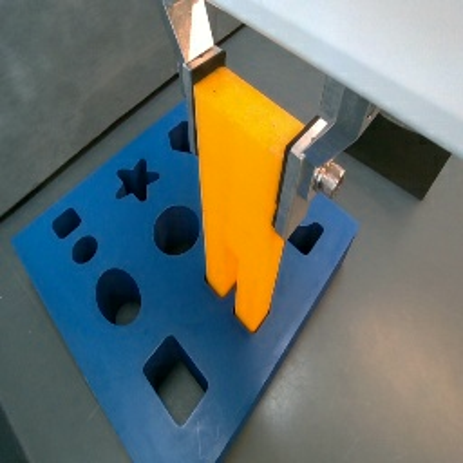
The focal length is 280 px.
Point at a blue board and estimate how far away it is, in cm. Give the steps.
Location: (127, 239)
Opposite edges: (47, 209), (278, 361)
Size in the image = √((278 − 47)² + (361 − 209)²) = 277 px
Actual size ≈ 23.7 cm
Depth = focal length × actual size / size in the image = 280 × 23.7 / 277 = 24.0 cm
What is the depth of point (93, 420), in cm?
23.4
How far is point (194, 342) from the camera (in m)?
0.213
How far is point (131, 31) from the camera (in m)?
0.407
